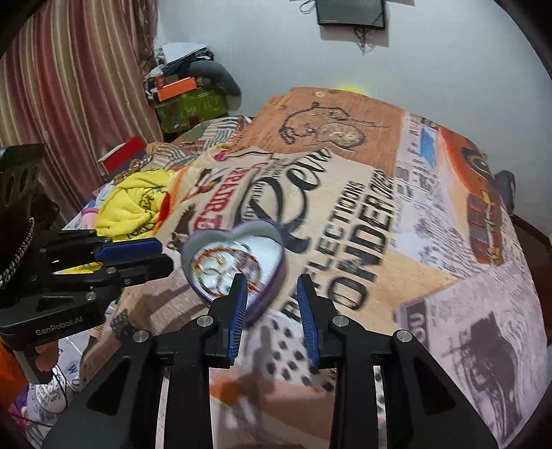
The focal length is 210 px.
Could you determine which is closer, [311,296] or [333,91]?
[311,296]

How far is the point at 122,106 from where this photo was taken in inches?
48.23

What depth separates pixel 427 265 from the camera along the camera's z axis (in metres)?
0.179

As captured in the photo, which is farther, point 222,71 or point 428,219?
point 222,71

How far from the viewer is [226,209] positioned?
0.872ft

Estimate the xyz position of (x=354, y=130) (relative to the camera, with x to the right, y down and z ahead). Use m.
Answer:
(0.232, -0.267, 0.500)

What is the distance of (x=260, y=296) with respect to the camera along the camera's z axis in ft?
0.544

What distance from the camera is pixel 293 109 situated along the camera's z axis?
548mm

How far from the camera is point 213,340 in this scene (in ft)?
0.234

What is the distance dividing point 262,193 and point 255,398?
0.760 feet

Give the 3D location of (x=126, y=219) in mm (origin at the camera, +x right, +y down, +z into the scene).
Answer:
(-331, -23, 417)

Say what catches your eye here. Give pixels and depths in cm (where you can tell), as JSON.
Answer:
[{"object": "striped curtain", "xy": [69, 86]}, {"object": "box", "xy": [238, 257], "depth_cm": 20.2}]

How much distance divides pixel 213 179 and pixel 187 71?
1.373 metres

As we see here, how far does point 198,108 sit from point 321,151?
1365 mm

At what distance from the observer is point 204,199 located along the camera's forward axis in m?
0.306

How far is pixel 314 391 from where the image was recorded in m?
0.136

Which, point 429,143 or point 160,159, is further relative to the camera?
point 160,159

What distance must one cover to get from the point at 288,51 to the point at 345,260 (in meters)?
1.469
